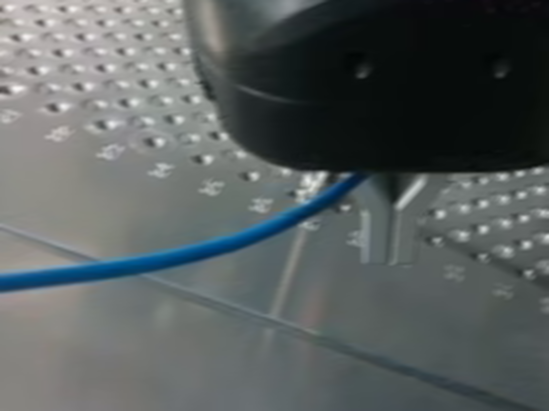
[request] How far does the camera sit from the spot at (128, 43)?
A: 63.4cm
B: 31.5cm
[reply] B: 31.5cm
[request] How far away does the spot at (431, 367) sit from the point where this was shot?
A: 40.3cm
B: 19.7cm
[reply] B: 19.7cm
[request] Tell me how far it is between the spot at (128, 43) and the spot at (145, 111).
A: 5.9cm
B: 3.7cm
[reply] A: 5.9cm
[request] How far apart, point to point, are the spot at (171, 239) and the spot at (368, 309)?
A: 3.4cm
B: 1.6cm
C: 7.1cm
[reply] C: 7.1cm
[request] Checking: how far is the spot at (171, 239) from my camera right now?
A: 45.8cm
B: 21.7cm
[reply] B: 21.7cm
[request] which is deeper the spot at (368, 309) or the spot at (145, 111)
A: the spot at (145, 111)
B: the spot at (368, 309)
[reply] A: the spot at (145, 111)
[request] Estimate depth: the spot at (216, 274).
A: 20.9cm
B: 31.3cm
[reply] A: 20.9cm
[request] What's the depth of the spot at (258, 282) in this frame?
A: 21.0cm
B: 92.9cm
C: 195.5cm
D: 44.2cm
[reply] A: 21.0cm
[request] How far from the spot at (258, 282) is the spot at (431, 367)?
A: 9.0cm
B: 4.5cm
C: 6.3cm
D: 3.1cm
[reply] C: 6.3cm
